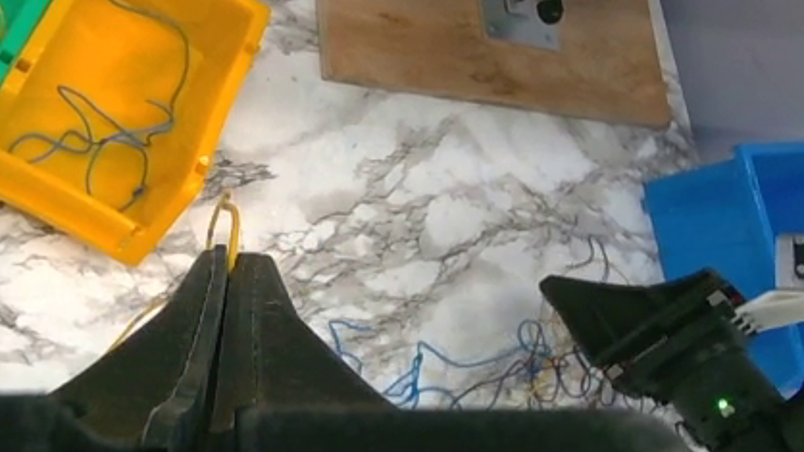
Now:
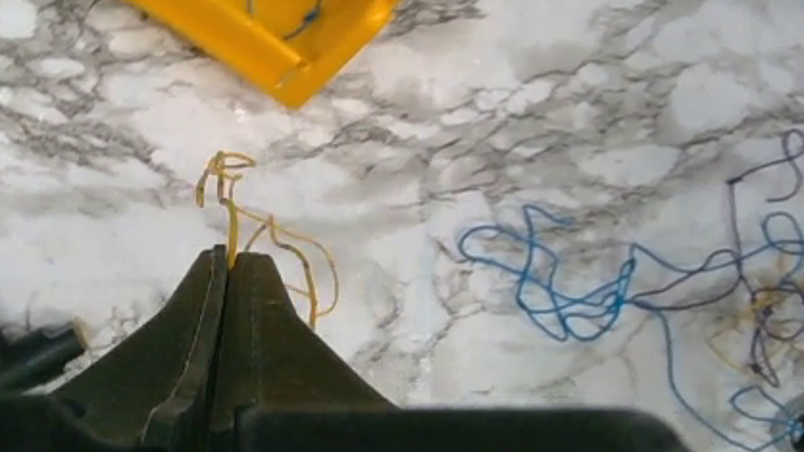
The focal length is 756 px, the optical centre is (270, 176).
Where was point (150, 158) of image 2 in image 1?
[15, 323]
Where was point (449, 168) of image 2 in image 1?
hidden
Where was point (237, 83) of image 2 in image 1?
[84, 251]
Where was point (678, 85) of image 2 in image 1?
[429, 213]
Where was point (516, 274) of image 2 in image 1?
hidden
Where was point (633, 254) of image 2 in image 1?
[420, 351]
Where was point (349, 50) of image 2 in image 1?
[173, 214]
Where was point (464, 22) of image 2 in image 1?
[260, 182]
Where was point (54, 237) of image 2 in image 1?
out of view
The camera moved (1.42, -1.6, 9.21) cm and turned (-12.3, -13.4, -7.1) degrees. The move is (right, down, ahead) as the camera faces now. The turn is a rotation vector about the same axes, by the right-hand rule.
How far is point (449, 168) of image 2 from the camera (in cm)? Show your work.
Match in image 1: hidden, so can't triangulate
Estimated depth: about 42.8 cm
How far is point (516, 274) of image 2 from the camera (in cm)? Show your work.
Match in image 1: hidden, so can't triangulate
Estimated depth: about 44.2 cm
